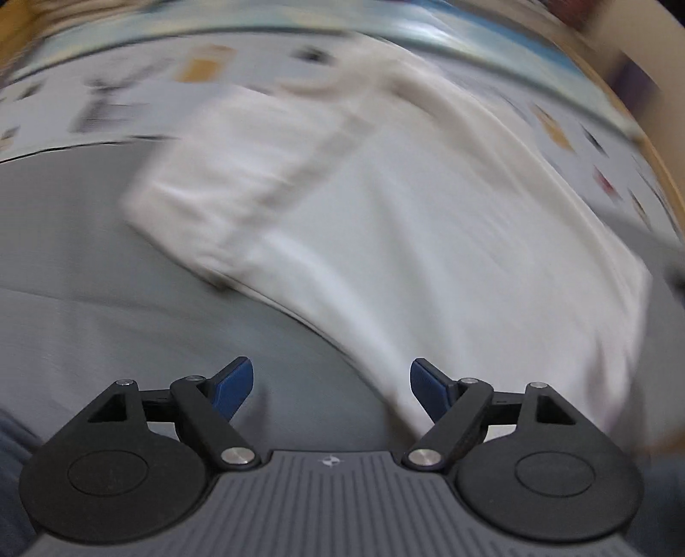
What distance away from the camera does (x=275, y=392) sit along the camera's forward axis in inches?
8.43

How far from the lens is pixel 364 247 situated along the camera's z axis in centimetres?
26.5

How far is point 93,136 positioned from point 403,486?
1.503ft

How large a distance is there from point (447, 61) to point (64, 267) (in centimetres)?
67.4

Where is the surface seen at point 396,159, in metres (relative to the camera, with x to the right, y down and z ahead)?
(0.062, -0.131, 0.309)

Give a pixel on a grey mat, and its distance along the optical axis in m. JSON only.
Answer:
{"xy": [86, 266], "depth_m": 0.224}

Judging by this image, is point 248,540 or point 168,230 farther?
point 168,230

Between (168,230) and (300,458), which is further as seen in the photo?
(168,230)

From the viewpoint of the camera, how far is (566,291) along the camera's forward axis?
0.285 m

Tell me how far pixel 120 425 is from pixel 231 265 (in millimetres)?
190

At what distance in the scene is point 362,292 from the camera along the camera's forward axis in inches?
9.79

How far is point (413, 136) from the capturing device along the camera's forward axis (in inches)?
12.93

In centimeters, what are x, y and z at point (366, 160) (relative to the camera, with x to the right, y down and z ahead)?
(3.0, -12.4, 29.8)

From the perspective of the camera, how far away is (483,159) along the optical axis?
33.9 cm

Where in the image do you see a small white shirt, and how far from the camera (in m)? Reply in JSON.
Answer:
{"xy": [428, 223], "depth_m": 0.286}

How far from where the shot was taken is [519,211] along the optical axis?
1.058ft

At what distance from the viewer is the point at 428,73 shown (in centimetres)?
35.2

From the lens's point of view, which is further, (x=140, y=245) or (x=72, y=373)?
(x=140, y=245)

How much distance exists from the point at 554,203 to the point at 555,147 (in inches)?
6.83
